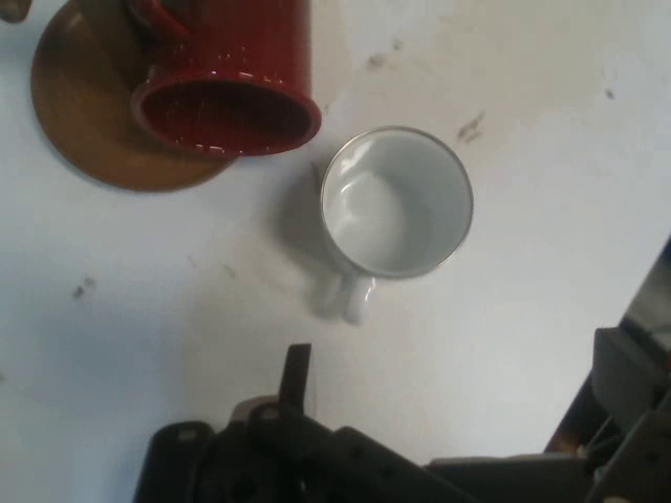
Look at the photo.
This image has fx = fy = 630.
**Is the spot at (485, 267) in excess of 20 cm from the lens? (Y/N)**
Y

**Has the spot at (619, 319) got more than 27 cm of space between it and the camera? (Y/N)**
Y

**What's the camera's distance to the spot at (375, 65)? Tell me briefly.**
43.6 cm.

